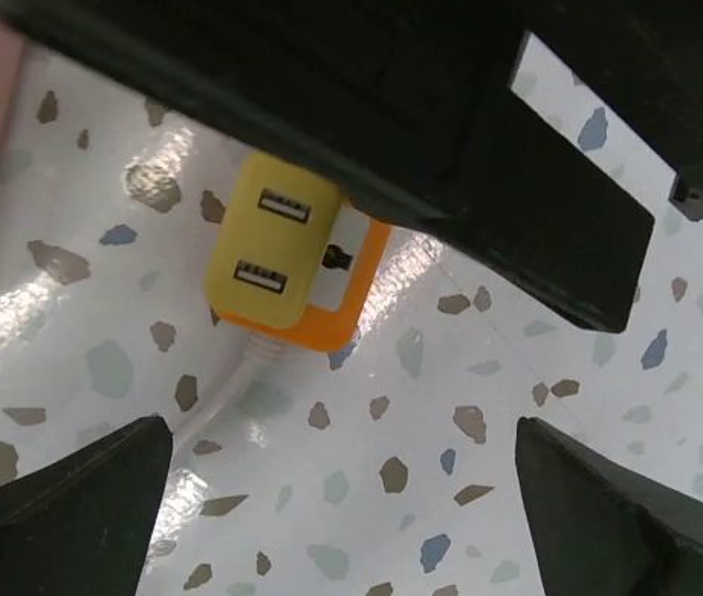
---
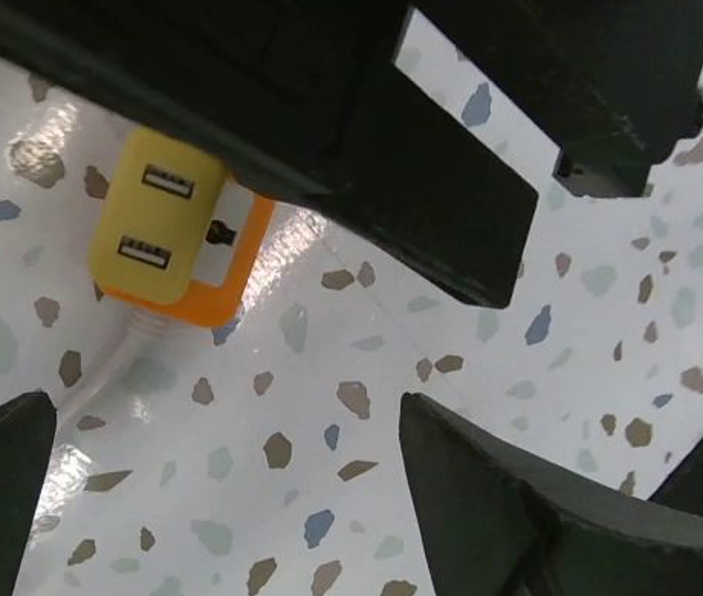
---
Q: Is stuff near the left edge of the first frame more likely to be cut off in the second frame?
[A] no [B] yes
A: B
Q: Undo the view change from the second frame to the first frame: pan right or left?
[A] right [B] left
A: A
